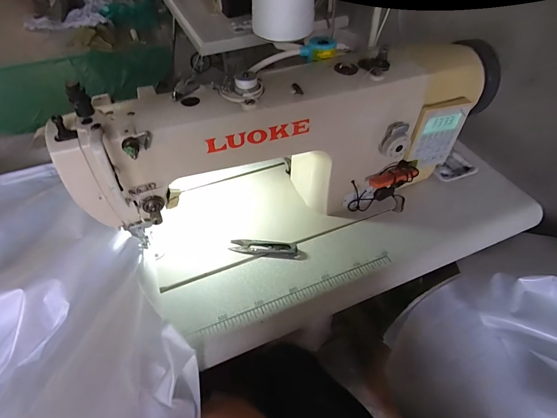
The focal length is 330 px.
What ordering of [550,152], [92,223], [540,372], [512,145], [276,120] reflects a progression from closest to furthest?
[276,120] < [92,223] < [540,372] < [550,152] < [512,145]

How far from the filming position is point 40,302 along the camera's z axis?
0.381 metres

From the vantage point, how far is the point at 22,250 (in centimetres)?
47.8

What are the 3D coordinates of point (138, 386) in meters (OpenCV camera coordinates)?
(-0.146, 0.185, 0.349)

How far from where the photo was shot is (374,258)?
50.0 cm

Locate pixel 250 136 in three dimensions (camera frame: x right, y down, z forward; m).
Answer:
(-0.033, -0.085, 0.389)

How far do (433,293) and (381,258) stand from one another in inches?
9.28

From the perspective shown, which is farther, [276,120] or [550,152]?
[550,152]

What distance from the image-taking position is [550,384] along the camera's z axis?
0.528 meters

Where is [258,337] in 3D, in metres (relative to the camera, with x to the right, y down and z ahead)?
(-0.027, 0.170, 0.441)

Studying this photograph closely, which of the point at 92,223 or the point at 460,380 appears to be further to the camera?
the point at 460,380

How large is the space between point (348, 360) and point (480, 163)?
788 mm

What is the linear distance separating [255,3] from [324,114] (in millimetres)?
540

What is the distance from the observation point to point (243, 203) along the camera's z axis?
593mm

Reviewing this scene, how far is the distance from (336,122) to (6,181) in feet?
1.840

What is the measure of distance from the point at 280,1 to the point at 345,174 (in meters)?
0.517

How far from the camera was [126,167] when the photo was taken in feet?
1.179

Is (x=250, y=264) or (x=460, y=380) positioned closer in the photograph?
(x=250, y=264)

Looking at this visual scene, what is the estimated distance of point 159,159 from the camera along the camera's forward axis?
371mm

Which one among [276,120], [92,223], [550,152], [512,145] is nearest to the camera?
[276,120]

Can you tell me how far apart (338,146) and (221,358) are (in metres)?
0.321

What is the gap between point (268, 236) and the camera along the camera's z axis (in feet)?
1.812

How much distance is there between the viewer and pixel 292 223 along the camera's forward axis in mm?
562
